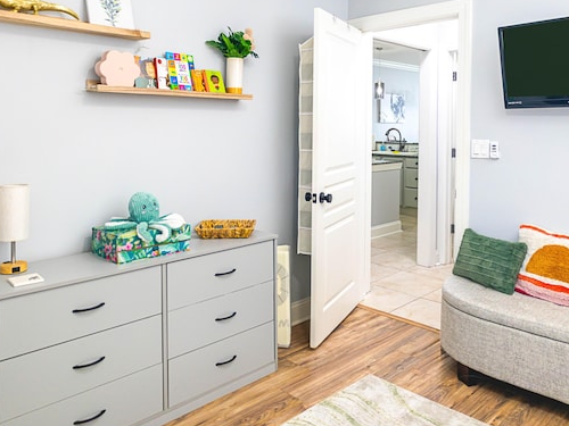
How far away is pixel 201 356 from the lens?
2.62m

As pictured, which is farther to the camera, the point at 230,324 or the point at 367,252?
the point at 367,252

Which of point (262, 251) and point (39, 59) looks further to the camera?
point (262, 251)

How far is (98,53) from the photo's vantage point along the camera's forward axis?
2.55 meters

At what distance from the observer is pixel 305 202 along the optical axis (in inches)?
133

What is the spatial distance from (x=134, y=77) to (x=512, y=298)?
2190 millimetres

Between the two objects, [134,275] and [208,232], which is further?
[208,232]

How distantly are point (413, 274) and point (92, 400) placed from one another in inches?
131

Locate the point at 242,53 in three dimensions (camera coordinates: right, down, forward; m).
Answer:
(-0.23, -0.90, 3.02)

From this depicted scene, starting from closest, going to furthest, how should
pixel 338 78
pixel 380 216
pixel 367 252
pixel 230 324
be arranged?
pixel 230 324 < pixel 338 78 < pixel 367 252 < pixel 380 216

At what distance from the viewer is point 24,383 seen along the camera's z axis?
2046 millimetres

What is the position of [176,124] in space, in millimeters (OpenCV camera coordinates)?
(-576, -478, 2891)

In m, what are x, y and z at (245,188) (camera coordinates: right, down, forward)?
(-0.24, -0.15, 3.29)

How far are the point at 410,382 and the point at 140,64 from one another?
217cm

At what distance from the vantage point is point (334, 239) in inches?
136

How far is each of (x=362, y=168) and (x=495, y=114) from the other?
1117 millimetres

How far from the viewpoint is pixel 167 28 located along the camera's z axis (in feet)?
9.18

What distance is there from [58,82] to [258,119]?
1233mm

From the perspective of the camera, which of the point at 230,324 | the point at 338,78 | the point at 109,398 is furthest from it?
the point at 338,78

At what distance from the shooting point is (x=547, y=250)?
2731mm

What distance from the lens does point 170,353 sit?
2490 millimetres

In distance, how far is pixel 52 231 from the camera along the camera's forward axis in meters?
2.48

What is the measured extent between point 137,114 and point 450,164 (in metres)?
3.38
